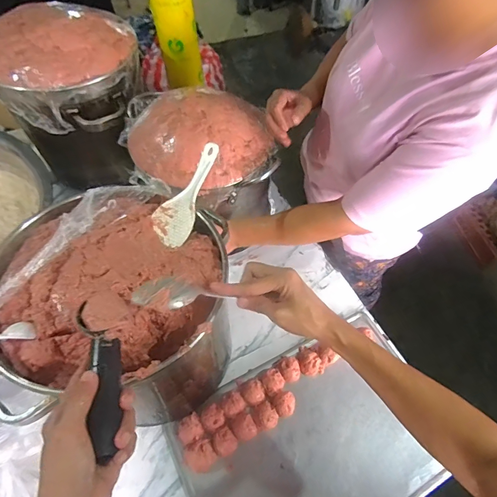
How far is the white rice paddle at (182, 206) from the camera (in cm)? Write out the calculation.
Edges: (218, 146), (155, 231)
True span ≈ 15.9 cm
Span in the image = √((218 − 155)² + (231 − 146)²) = 106 px
Focal length ≈ 360 px
Distance = focal length × true span / span in the image = 360 × 15.9 / 106 = 54.0 cm
